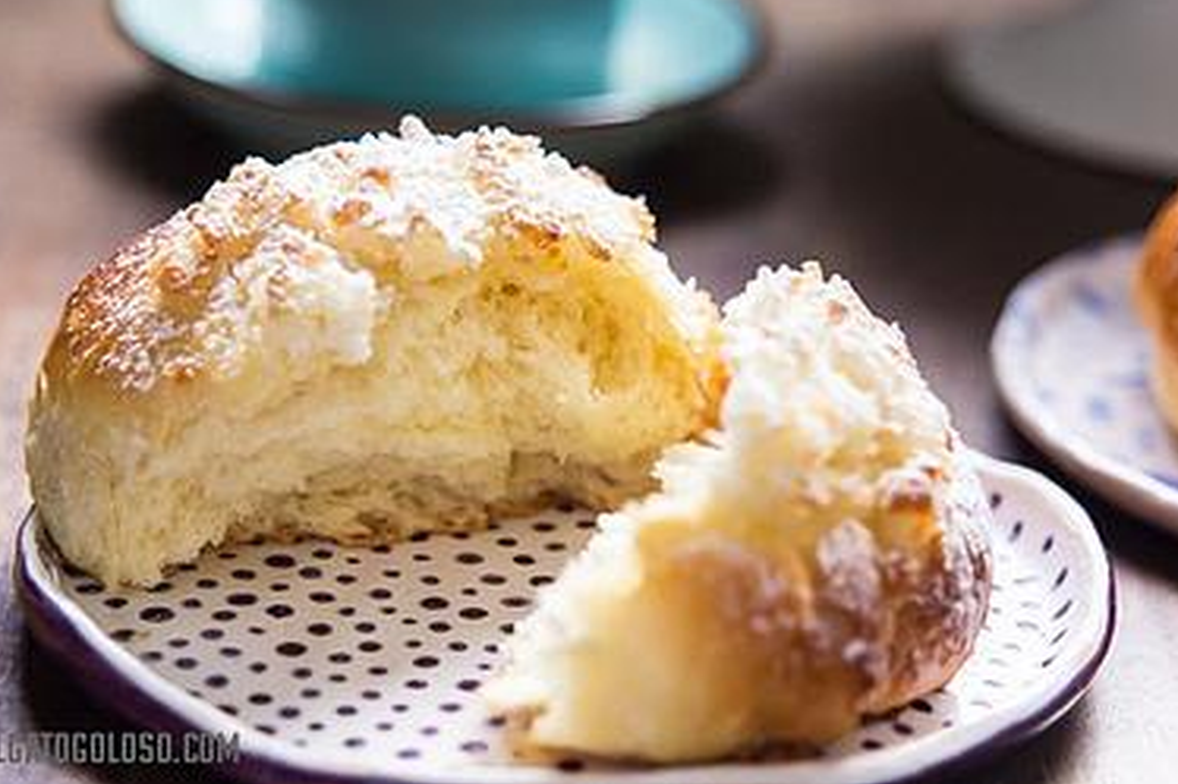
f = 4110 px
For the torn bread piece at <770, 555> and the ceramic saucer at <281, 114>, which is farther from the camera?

The ceramic saucer

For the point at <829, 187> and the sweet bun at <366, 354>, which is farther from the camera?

The point at <829, 187>

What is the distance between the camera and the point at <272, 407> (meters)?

Approx. 0.633 meters

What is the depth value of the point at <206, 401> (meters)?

Approx. 0.622 meters

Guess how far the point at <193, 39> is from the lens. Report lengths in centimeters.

Approx. 84.6 centimeters

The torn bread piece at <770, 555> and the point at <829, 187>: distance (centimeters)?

Approx. 27.8 centimeters

